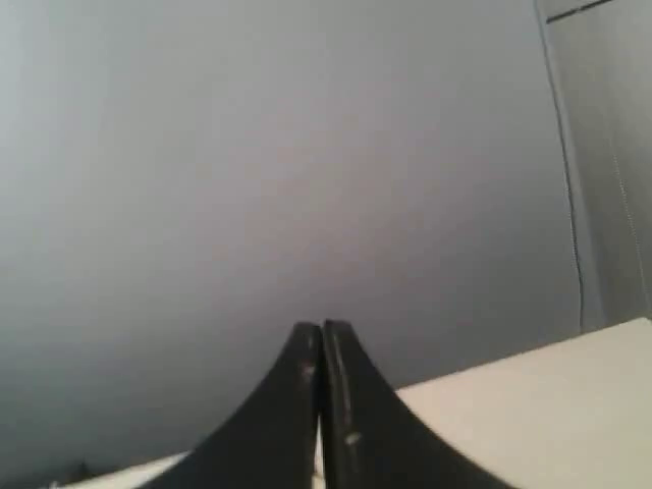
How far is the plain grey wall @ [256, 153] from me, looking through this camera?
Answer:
71.3 cm from the camera.
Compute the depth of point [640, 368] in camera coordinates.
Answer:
Its depth is about 59.9 cm.
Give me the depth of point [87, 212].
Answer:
The camera is 71.0 cm from point [87, 212].
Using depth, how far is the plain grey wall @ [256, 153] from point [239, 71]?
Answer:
They're about 11.2 cm apart.
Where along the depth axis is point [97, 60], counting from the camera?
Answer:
65.8 cm from the camera.
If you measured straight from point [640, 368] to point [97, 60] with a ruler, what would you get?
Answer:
It's about 77.2 cm.
